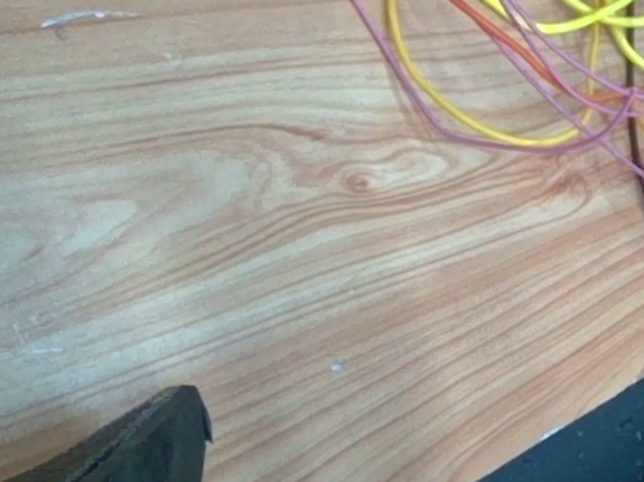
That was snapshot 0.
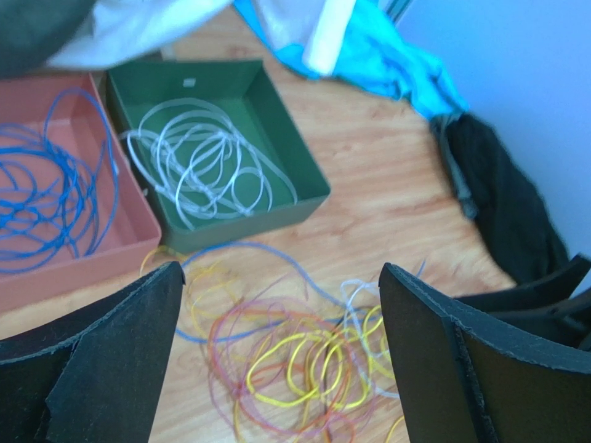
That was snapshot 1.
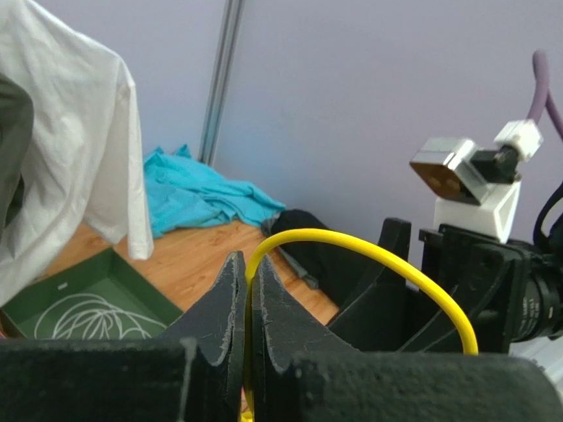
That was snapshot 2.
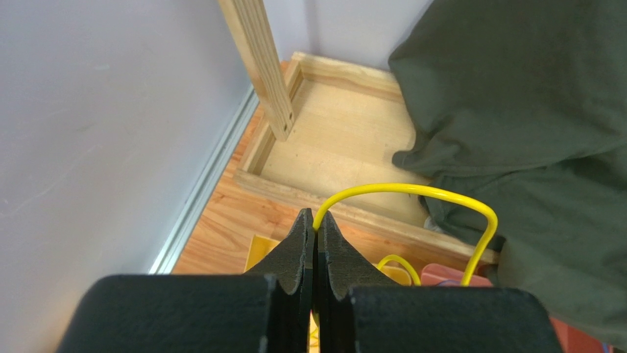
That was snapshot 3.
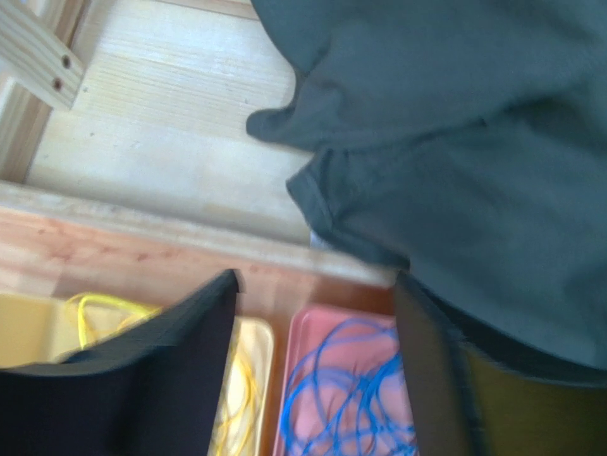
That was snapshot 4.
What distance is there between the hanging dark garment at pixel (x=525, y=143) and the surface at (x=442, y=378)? 7.4 inches.
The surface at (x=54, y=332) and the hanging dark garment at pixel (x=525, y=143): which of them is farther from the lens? The surface at (x=54, y=332).
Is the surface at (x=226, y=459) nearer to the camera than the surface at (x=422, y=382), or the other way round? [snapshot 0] The surface at (x=226, y=459).
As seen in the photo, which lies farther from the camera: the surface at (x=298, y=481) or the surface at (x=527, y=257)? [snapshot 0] The surface at (x=527, y=257).
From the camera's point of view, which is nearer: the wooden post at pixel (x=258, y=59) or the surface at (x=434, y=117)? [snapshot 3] The wooden post at pixel (x=258, y=59).
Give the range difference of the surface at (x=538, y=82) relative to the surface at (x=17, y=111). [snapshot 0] 3.1 inches.
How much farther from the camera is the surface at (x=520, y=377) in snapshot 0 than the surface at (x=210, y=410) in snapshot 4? 4.8 inches.
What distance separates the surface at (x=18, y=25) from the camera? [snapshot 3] 9.7 inches.
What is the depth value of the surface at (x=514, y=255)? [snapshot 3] 12.2 inches.
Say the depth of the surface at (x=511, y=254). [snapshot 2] 9.2 inches.
